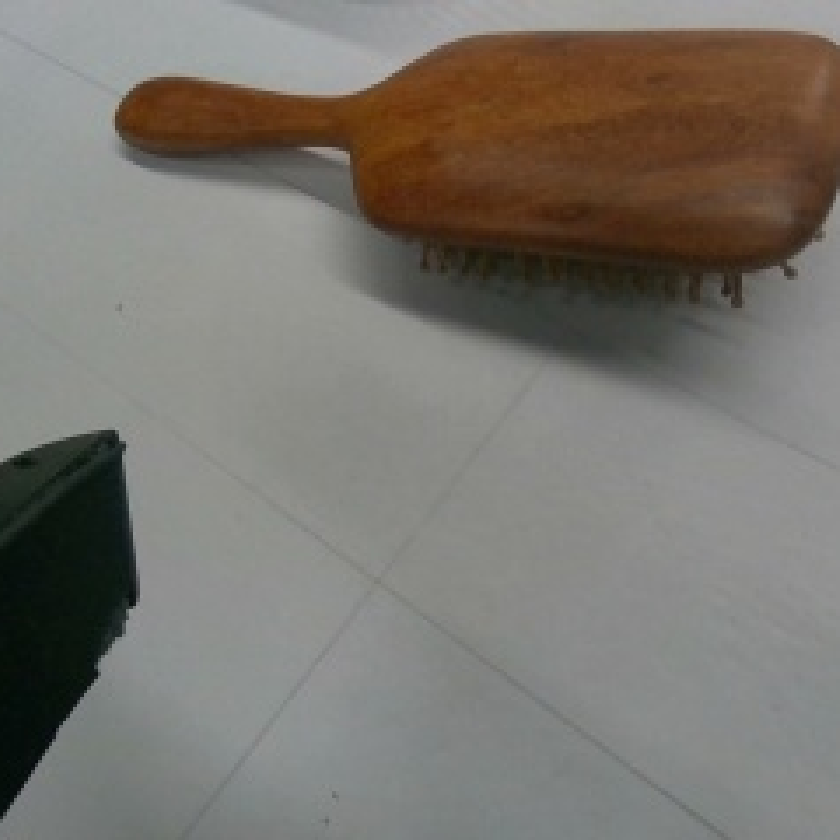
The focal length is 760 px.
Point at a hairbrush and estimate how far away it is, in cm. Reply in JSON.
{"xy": [593, 159], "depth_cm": 19.0}
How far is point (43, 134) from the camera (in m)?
0.292
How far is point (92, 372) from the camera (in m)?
0.240
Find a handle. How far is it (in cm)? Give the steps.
Position in the image: (183, 113)
Edge pixels: (231, 85), (231, 148)
Size in the image = 148 - 85 = 63 px
Real size ≈ 2.2 cm
Depth = focal length · real size / size in the image = 760 · 2.2 / 63 = 26.5 cm
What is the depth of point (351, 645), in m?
0.193
